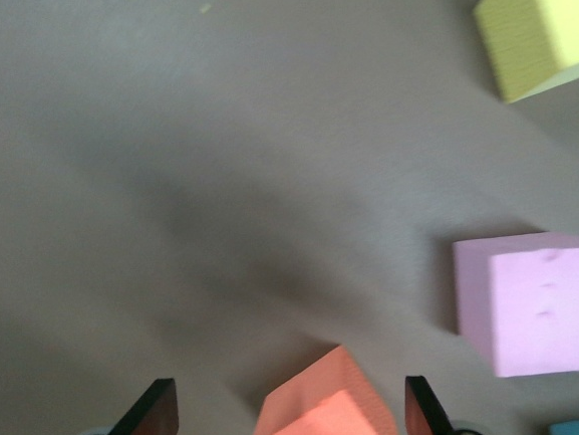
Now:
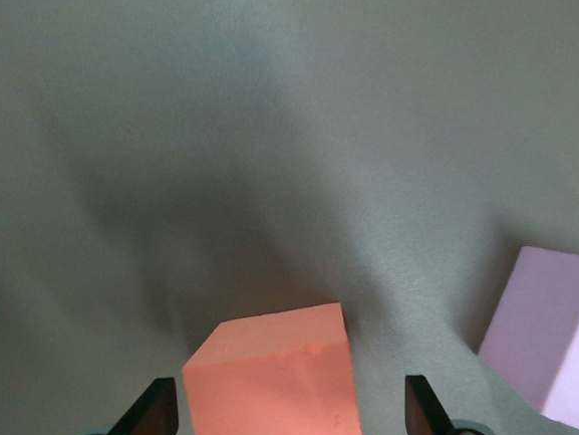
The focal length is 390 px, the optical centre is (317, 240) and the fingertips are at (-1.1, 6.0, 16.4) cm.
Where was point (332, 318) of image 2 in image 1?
[337, 363]
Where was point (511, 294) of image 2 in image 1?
[460, 282]
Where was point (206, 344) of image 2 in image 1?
[259, 421]
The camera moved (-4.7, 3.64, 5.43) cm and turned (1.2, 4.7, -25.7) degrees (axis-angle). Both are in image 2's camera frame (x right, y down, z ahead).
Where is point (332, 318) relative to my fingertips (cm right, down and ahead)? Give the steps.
In image 1: (337, 363)
Lens distortion: small
With the camera's turn undone = (337, 363) rotated by (-1.2, -4.7, 25.7) degrees = (248, 362)
Disparity in x = 248 - 332 = -84 px
Pixels from centre = 248 - 317 = -69 px
Depth = (focal length * move right - pixels from centre * move ahead) / disparity = (390 * (-4.7) - (-69) * 5.43) / (-84) = (-1833 - (-374.67)) / (-84) = -1458.33 / (-84) = 17.4 cm
Right of the camera = (x - centre x) * depth / focal length = (332 - 317) * 17.4 / 390 = 0.7 cm
Down from the camera = (y - centre y) * depth / focal length = (318 - 240) * 17.4 / 390 = 3.5 cm
From the fingertips = (right, down, depth) - fingertips = (0.7, 3.5, 17.4) - (-1.1, 6.0, 16.4) = (1.8, -2.5, 1.0) cm
Between the fingers? no
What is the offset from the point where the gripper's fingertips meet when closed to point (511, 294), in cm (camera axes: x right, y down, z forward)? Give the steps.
In image 1: (460, 282)
Lens distortion: small
With the camera's turn undone = (460, 282) rotated by (-1.2, -4.7, 25.7) degrees = (393, 339)
Disparity in x = 393 - 511 = -118 px
Pixels from centre = 393 - 317 = 76 px
Depth = (focal length * move right - pixels from centre * move ahead) / disparity = (390 * (-4.7) - 76 * 5.43) / (-118) = (-1833 - 412.68) / (-118) = -2245.68 / (-118) = 19.0 cm
Right of the camera = (x - centre x) * depth / focal length = (511 - 317) * 19.0 / 390 = 9.5 cm
Down from the camera = (y - centre y) * depth / focal length = (294 - 240) * 19.0 / 390 = 2.6 cm
From the fingertips = (right, down, depth) - fingertips = (9.5, 2.6, 19.0) - (-1.1, 6.0, 16.4) = (10.6, -3.4, 2.6) cm
Between the fingers? no
